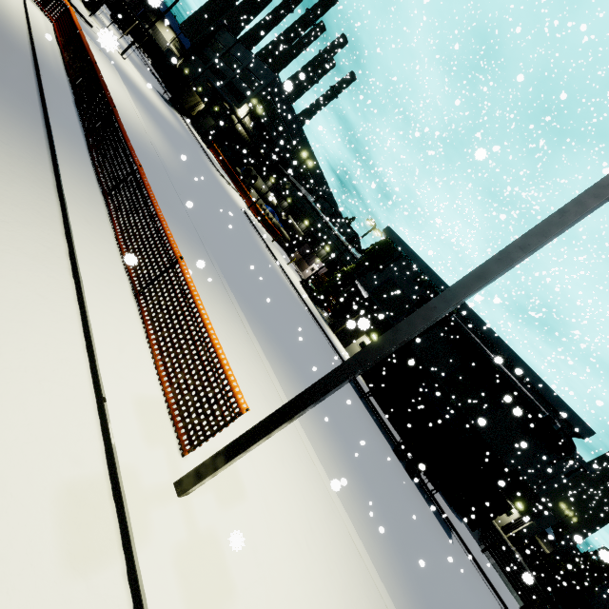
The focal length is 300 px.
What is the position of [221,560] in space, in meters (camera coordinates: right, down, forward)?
(-0.95, 2.93, 3.48)

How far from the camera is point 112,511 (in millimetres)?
2992

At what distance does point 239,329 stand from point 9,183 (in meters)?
5.45

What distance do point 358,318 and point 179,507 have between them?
88.2ft

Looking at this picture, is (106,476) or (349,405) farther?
(349,405)

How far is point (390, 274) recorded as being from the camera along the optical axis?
29.7 meters

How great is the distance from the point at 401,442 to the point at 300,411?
19323 millimetres

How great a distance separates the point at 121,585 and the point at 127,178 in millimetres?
6964

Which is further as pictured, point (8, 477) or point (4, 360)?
point (4, 360)

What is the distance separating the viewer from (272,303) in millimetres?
16141

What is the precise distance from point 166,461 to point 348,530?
15.9ft

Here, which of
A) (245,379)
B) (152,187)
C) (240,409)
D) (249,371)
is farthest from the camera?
(152,187)

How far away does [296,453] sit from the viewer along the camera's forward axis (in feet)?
22.3

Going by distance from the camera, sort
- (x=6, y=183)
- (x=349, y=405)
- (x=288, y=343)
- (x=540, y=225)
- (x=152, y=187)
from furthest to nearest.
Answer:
(x=349, y=405)
(x=288, y=343)
(x=152, y=187)
(x=6, y=183)
(x=540, y=225)

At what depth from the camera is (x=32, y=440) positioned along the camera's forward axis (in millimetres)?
2809

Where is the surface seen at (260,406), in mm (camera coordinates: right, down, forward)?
(-979, 2264, 6738)

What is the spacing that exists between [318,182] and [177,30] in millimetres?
54201

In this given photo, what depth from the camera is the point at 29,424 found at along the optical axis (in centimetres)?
286

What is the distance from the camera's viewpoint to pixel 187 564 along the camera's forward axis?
3129mm

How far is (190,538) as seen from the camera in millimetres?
3342

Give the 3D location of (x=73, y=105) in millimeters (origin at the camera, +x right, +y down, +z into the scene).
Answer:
(-6767, -5846, 8930)

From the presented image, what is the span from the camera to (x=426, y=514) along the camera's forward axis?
15211 mm

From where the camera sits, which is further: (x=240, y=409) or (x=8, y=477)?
(x=240, y=409)
